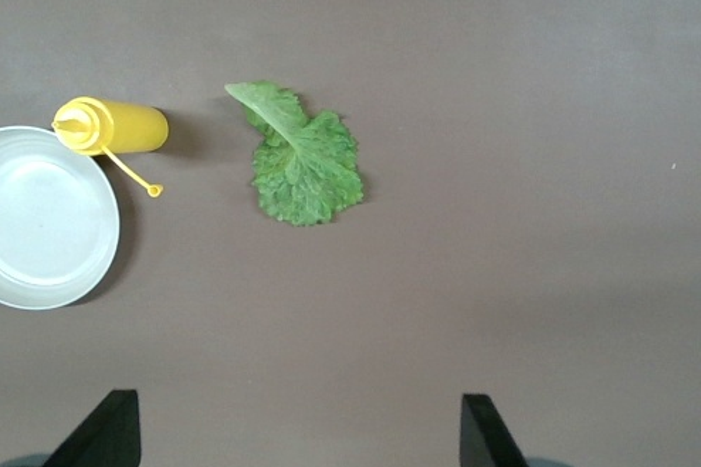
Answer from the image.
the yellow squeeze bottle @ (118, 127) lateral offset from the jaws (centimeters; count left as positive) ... +17.5
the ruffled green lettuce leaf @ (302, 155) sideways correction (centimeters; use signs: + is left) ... +2.4
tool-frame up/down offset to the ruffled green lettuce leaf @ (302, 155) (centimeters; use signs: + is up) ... +6.5
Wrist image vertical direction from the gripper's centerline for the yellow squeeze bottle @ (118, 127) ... up
